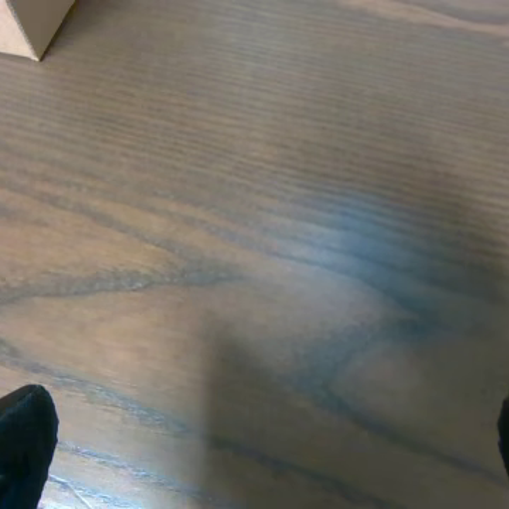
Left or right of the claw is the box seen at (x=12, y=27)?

It's left for the box seen at (x=12, y=27).

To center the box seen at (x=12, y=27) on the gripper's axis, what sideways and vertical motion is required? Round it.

Shift 13 cm to the left and 8 cm up.

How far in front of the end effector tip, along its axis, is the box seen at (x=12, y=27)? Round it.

Estimated 17 cm.

